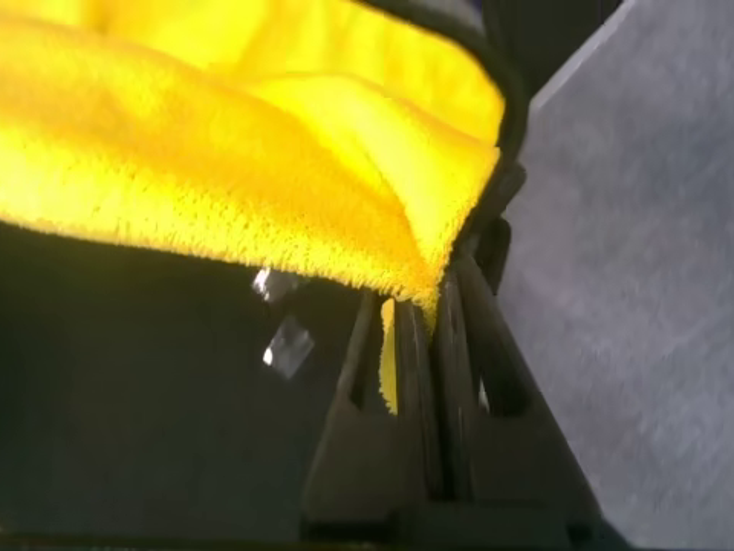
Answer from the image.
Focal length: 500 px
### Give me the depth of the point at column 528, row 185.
~233mm

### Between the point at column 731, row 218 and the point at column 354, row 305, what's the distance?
~179mm

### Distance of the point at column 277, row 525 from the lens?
~262mm

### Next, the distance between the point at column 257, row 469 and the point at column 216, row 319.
~82mm

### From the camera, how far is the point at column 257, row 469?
~261mm

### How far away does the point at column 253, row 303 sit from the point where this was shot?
~253mm

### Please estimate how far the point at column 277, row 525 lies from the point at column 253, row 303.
~119mm

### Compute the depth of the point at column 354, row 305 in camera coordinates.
~247mm

